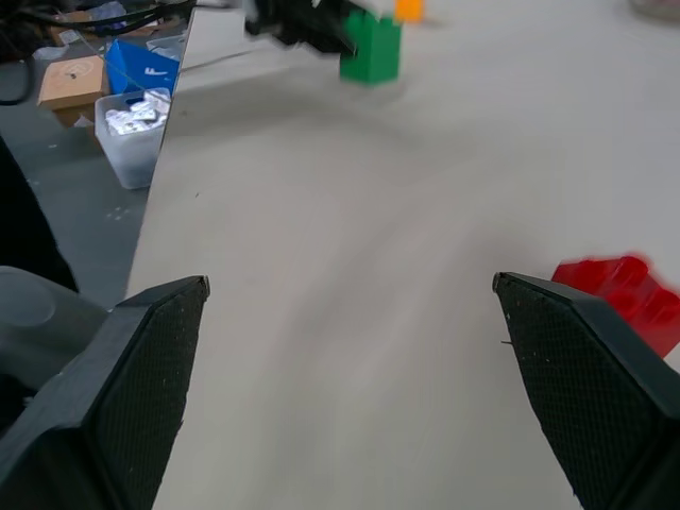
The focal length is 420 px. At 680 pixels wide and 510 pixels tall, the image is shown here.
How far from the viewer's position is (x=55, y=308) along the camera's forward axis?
1.245 feet

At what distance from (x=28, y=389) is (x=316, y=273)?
0.945 ft

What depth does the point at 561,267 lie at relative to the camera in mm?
161

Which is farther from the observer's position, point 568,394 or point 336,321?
point 336,321

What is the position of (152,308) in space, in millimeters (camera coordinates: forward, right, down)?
(75, -32, 10)

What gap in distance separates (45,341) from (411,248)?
332 mm

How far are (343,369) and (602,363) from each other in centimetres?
11.4

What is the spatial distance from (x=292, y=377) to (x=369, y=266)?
0.07 metres

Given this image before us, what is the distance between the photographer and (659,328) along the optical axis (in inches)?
5.14

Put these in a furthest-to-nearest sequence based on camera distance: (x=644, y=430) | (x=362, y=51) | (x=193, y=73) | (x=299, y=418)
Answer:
(x=193, y=73) > (x=362, y=51) > (x=299, y=418) > (x=644, y=430)

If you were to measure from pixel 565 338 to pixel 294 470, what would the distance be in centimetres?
9.9

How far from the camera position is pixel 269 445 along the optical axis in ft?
0.47

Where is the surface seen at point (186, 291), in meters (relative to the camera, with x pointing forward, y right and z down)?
(0.089, -0.031, 0.008)

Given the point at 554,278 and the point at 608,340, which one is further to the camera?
the point at 554,278

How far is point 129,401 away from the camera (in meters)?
0.06

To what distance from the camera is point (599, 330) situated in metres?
0.07

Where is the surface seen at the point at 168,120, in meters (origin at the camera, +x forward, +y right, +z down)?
(0.335, -0.132, -0.107)

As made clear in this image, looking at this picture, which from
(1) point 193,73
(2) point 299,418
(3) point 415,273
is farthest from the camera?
(1) point 193,73

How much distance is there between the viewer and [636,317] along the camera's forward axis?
0.437ft

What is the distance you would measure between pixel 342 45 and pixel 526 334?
0.29 m

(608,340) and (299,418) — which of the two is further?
(299,418)

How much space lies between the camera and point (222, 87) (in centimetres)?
38.0

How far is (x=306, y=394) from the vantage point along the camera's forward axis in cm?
16.1
